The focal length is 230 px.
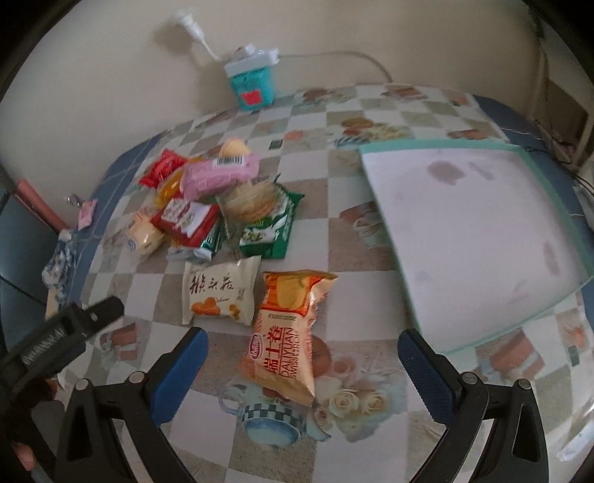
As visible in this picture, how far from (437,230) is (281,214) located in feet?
0.510

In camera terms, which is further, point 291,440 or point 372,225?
point 372,225

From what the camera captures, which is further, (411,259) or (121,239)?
(121,239)

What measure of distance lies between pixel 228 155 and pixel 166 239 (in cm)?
14.5

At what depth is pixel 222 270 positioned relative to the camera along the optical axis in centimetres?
20.7

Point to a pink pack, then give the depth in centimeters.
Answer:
(219, 173), 24.5 centimeters

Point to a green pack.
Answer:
(273, 230)

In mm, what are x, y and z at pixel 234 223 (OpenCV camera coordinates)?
(-64, -36, 209)

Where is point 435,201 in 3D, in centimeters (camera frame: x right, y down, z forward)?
(14.6, -6.6, 21.1)

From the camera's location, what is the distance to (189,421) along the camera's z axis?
0.151m

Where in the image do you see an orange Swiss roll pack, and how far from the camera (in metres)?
(285,334), 0.144 metres

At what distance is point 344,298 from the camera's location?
0.189 meters

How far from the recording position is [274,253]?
208mm

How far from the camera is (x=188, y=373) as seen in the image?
7.8cm

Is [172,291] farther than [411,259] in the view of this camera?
Yes

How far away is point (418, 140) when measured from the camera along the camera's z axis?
0.224m

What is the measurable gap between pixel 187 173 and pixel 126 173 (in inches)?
15.18

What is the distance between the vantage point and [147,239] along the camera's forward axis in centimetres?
23.0

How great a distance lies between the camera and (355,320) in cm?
17.8

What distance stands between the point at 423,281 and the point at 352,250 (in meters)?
0.072
